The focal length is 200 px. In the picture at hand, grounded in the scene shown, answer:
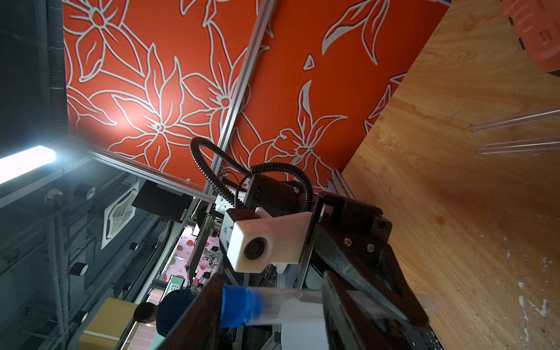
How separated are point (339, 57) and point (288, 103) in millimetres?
190

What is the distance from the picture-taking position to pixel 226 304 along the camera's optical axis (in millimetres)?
88

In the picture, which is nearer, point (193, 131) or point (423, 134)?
point (423, 134)

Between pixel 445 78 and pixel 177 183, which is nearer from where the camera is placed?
pixel 445 78

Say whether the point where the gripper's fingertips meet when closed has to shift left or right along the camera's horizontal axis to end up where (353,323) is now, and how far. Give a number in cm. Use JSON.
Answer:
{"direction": "right", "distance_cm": 2.6}

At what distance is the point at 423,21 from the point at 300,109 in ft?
1.270

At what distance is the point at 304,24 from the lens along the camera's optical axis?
0.543 meters

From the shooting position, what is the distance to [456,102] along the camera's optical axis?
0.377m

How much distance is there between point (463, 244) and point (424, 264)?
67 mm

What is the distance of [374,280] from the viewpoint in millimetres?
123

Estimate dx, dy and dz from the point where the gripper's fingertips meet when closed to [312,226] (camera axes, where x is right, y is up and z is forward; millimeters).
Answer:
(33, 6, 73)

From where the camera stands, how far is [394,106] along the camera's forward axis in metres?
0.543

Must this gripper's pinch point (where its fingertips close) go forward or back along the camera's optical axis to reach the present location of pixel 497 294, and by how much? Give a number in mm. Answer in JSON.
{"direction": "forward", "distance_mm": 143}

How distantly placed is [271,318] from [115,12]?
825 mm

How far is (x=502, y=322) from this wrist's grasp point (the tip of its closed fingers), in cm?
31.7

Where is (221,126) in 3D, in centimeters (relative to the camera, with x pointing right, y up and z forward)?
(-18.6, 14.6, 69.5)

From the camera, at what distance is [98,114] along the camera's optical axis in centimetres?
71.8

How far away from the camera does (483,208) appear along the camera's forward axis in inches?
11.05

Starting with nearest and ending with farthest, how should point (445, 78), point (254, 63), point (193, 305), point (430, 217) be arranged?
point (193, 305), point (430, 217), point (445, 78), point (254, 63)

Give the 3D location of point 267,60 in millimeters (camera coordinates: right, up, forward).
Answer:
(-21, 308, 586)

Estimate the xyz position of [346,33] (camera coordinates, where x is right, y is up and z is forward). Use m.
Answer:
(0.202, 0.357, 0.547)

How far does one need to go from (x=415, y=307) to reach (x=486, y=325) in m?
0.240

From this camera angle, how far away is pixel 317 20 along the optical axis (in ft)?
1.765

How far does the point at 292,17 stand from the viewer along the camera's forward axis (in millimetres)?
538

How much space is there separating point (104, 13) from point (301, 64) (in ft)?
1.945

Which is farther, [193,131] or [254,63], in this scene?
[193,131]

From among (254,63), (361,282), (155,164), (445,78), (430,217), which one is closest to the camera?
(361,282)
